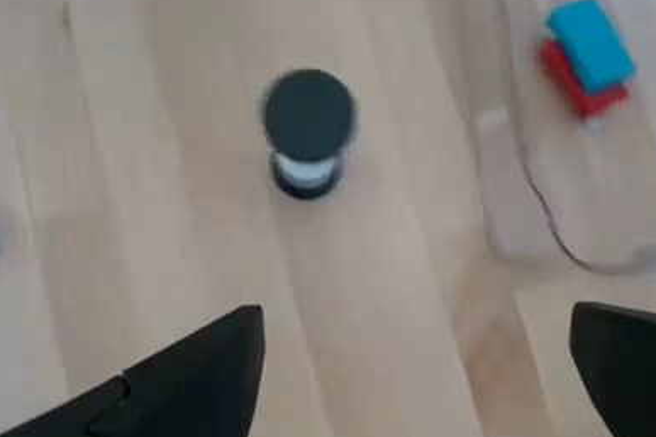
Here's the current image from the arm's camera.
Q1. Compared with panning right, does panning the camera left carry more or less chance of the red block at pixel 590,104 blocking the middle of the view?
A1. less

Q2. In this frame rotated by 180 degrees, is the red block at pixel 590,104 to the right or left of the black-capped spool?
A2. left

